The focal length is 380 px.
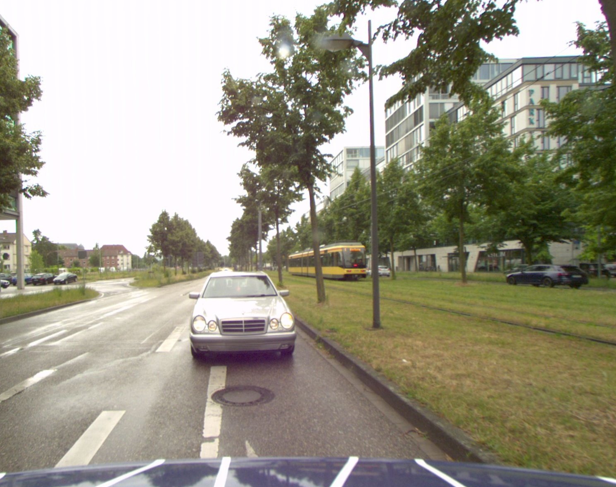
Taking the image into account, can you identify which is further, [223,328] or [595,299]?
[595,299]

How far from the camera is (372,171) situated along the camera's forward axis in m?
8.25

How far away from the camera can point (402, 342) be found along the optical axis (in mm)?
7494

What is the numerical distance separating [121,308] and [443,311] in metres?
12.2

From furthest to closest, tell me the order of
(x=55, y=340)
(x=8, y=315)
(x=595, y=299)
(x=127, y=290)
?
1. (x=127, y=290)
2. (x=595, y=299)
3. (x=8, y=315)
4. (x=55, y=340)

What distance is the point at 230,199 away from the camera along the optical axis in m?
23.4

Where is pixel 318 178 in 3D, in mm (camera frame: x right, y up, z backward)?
(189, 2071, -12725)

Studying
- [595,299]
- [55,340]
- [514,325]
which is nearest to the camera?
[55,340]

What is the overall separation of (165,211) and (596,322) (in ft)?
157

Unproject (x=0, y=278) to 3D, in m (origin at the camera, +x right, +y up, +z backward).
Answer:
(-26.28, -2.85, -27.25)

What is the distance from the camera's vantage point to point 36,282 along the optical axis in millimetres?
41192

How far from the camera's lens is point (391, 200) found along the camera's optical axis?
3494 cm

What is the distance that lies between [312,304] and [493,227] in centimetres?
2670

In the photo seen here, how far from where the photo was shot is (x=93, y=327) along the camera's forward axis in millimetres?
9947

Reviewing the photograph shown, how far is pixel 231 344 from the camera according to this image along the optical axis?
5.94 metres

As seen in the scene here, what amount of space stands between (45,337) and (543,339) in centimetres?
1129

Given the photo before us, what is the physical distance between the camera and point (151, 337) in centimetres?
848

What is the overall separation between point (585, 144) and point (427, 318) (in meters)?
10.9

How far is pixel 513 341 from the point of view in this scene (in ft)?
27.4

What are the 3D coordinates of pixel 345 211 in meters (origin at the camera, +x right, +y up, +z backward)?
(3.46, 3.32, -43.10)

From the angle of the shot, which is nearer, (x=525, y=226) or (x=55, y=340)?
(x=55, y=340)

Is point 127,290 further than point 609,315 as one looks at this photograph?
Yes

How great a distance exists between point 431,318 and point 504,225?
2812 centimetres
